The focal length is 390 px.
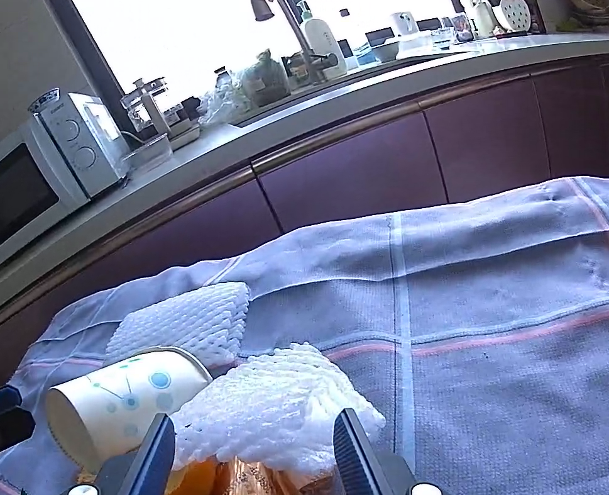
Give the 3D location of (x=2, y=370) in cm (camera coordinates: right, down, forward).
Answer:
(-66.3, 24.0, 62.7)

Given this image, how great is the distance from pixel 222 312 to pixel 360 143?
503mm

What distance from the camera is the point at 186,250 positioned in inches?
26.09

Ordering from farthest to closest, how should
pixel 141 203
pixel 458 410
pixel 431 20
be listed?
1. pixel 431 20
2. pixel 141 203
3. pixel 458 410

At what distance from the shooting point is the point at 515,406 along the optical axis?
15.2 centimetres

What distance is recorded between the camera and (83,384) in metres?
0.167

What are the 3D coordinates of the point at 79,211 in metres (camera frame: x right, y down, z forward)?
(-0.499, -0.102, 0.768)

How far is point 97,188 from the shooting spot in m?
0.775

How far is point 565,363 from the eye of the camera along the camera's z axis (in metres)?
0.158

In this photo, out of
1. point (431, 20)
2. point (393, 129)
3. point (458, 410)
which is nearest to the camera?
point (458, 410)

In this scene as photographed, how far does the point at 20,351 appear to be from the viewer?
62.8cm

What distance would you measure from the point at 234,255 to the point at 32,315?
1.388ft

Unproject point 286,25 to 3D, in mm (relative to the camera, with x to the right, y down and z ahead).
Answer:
(-33, -791, 1204)

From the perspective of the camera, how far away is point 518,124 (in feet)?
2.464

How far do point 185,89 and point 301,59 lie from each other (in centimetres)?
39.5

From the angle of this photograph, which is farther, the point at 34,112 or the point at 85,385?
the point at 34,112

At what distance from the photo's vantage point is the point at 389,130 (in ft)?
2.251

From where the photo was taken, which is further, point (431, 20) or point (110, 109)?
point (431, 20)

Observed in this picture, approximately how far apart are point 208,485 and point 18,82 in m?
1.311

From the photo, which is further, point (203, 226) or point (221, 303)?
point (203, 226)

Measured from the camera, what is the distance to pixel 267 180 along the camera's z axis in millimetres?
663

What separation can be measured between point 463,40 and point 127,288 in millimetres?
1449
